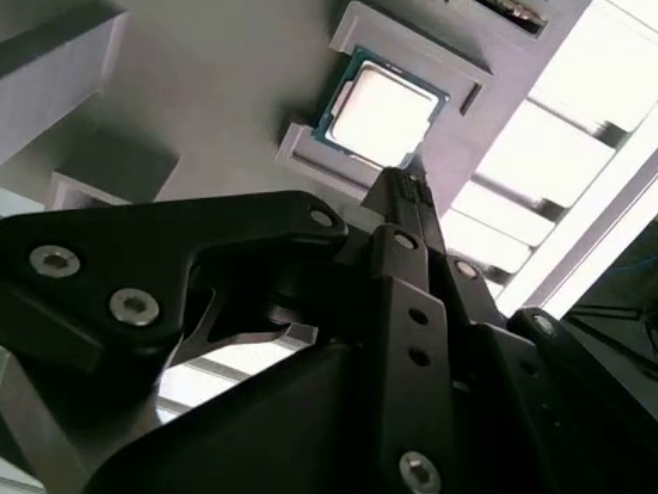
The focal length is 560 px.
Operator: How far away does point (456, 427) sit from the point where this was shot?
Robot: Roughly 7.7 cm
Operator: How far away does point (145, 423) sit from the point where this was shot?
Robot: Roughly 7.4 cm
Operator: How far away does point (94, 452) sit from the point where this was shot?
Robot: Roughly 6.7 cm
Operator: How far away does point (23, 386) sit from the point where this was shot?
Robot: Roughly 7.4 cm
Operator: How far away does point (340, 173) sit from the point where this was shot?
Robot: Roughly 21.6 cm
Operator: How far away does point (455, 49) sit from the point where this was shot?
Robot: Roughly 19.4 cm
